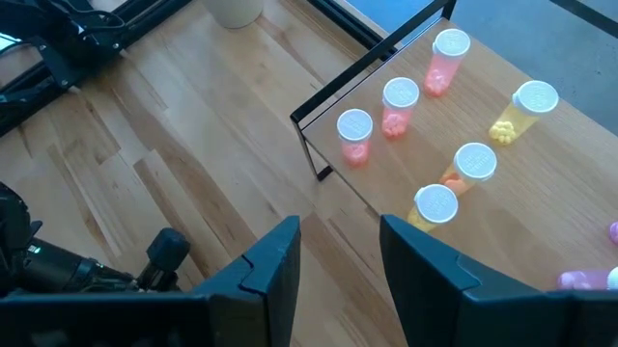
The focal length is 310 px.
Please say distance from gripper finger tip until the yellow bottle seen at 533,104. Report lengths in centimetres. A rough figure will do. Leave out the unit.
20
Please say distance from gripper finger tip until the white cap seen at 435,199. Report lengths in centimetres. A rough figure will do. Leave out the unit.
12
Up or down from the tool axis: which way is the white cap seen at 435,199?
down
